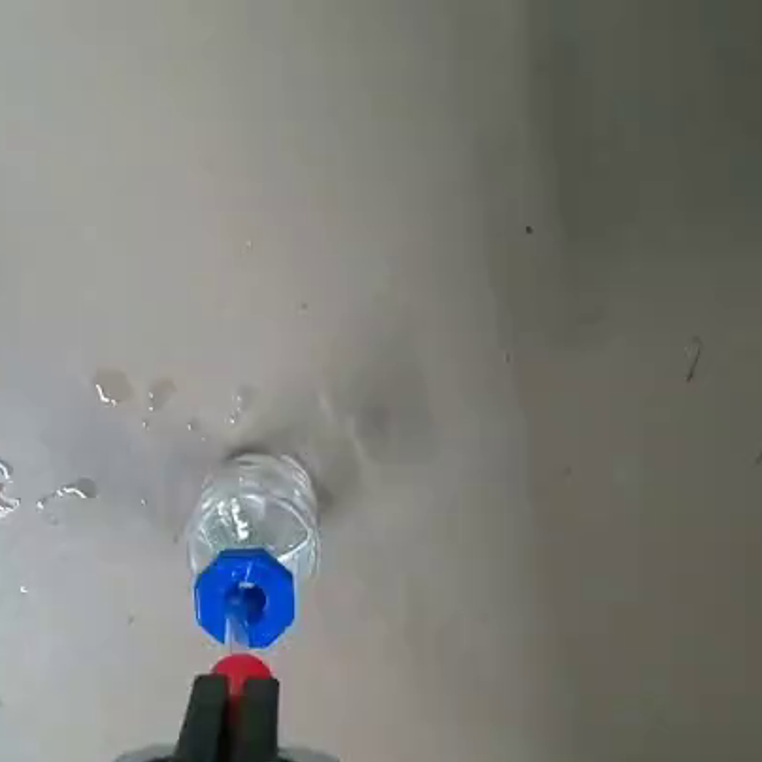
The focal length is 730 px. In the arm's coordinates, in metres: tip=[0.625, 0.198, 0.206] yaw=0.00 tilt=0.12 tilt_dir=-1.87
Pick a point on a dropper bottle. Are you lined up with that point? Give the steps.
Dropper bottle: at (249, 540)
Where the gripper would land: (269, 524)
Error right in the image ~ -0.007 m
Error up in the image ~ -0.004 m
Image right, in the arm's axes = (cos(yaw), sin(yaw)) = (cos(0.00), sin(0.00)) = (1.000, 0.000)
Image up, in the arm's axes = (-sin(yaw), cos(yaw)) = (0.000, 1.000)
Move = error right * image right + error up * image up = -0.007 * (1.000, 0.000) + (-0.004) * (0.000, 1.000) = (-0.007, -0.004) m
New position = tip + move = (0.625, 0.198) + (-0.007, -0.004) = (0.618, 0.194) m
Length of the move = sqrt((-0.007)**2 + (-0.004)**2) = 0.008 m
Lined up (within 0.02 m)? 0.008 < 0.02, so yes
